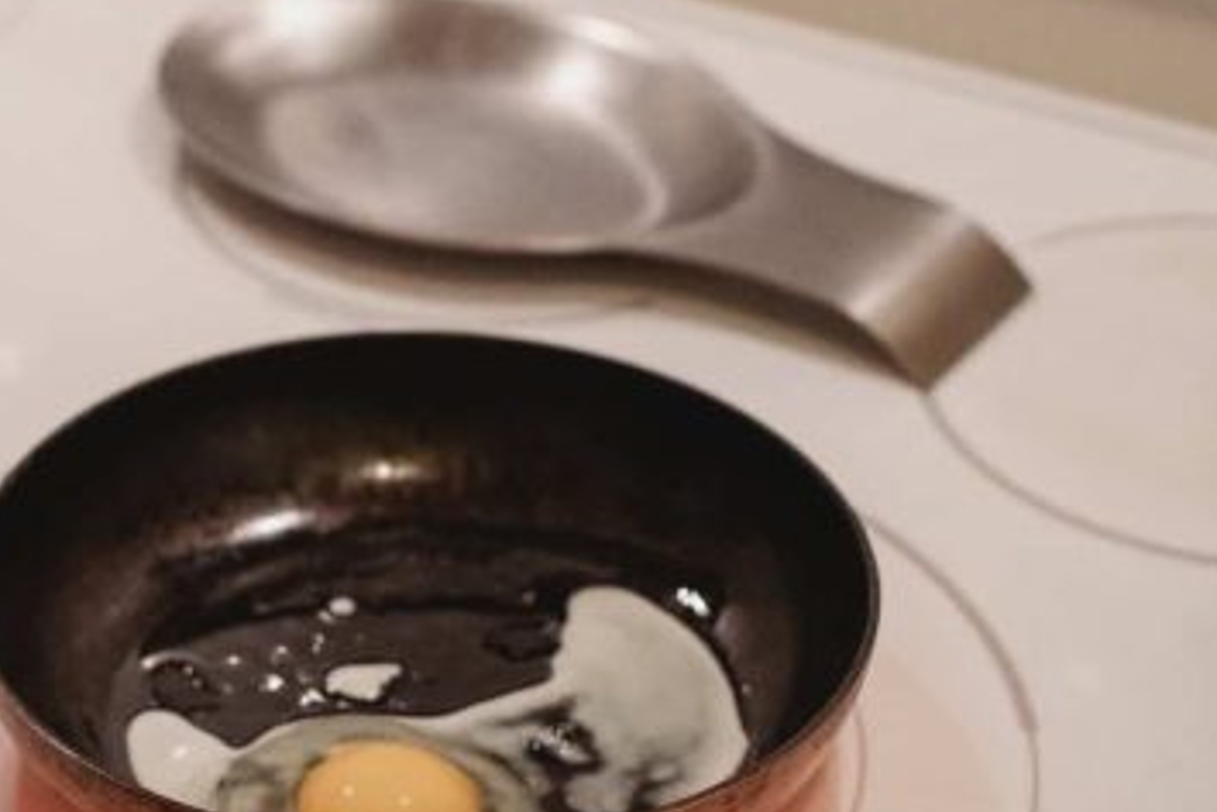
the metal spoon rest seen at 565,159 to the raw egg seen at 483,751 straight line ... 9.4 in
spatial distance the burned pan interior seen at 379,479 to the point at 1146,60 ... 10.6 in
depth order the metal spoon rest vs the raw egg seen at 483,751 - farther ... The metal spoon rest
